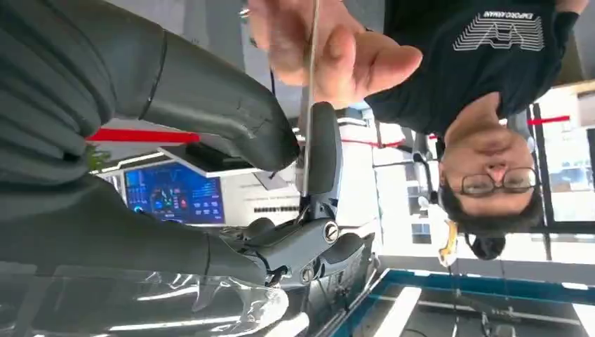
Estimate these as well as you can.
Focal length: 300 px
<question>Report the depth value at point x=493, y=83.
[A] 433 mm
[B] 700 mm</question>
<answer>B</answer>
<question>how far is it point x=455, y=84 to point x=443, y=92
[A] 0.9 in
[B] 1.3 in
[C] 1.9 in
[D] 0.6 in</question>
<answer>B</answer>
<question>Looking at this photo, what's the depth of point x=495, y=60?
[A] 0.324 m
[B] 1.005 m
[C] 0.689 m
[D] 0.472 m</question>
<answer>C</answer>
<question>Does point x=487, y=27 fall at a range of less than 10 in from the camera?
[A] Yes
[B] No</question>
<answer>B</answer>
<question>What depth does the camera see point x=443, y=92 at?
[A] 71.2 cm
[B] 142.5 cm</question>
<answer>A</answer>
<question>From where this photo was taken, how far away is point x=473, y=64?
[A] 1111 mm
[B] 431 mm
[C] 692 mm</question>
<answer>C</answer>
